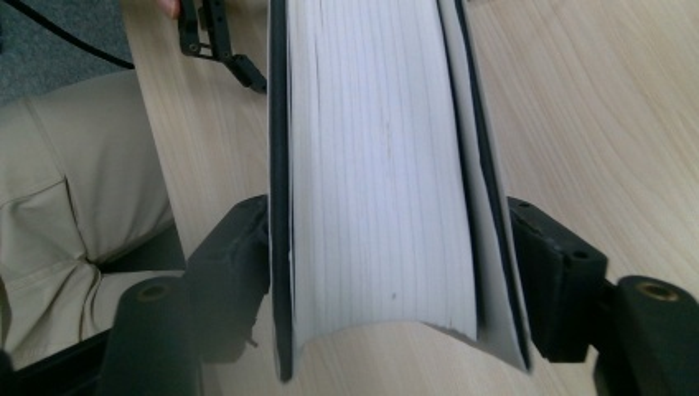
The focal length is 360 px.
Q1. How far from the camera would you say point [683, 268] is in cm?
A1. Around 27.5 centimetres.

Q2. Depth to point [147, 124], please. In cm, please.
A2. Around 37.0 centimetres.

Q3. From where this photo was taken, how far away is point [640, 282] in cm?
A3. Around 6.9 centimetres.

